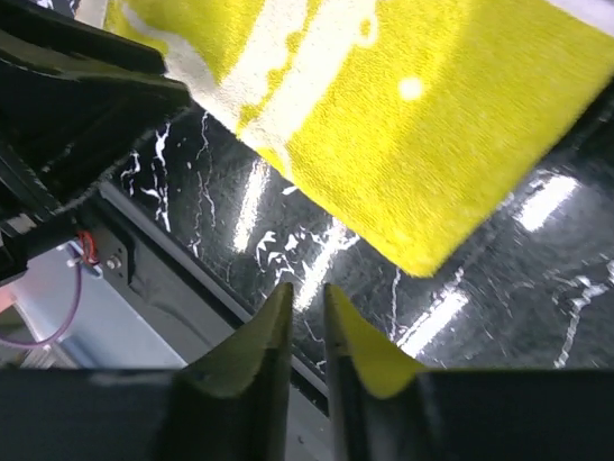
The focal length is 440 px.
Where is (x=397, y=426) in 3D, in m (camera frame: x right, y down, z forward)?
(0.010, 0.021, 0.047)

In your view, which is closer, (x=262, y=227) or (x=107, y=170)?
(x=107, y=170)

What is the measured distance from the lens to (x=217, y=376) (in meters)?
0.073

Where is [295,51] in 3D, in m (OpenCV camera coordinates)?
(-0.005, -0.078, 0.190)

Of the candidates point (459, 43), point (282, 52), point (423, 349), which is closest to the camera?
point (459, 43)

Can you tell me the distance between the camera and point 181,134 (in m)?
0.293

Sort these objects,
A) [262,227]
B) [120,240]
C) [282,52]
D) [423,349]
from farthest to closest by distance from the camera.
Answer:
[120,240] → [262,227] → [423,349] → [282,52]

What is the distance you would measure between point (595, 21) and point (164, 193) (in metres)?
0.295

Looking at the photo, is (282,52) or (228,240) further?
(228,240)

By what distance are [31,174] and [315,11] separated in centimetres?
12.8

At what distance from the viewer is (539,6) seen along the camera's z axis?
0.401 feet

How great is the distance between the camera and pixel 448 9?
0.142m

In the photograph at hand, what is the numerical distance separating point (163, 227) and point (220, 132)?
133mm

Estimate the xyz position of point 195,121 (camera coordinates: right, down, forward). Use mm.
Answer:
(-70, -68, 278)

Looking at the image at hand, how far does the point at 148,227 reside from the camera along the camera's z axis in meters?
0.386

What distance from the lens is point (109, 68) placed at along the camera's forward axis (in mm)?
179

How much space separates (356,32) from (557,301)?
0.455 ft

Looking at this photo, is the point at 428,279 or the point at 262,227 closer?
the point at 428,279

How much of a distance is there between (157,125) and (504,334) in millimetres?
192

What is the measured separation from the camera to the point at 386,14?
15.8 centimetres

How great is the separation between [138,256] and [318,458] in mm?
246

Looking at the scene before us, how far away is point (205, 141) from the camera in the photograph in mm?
281

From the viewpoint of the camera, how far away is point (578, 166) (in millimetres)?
156
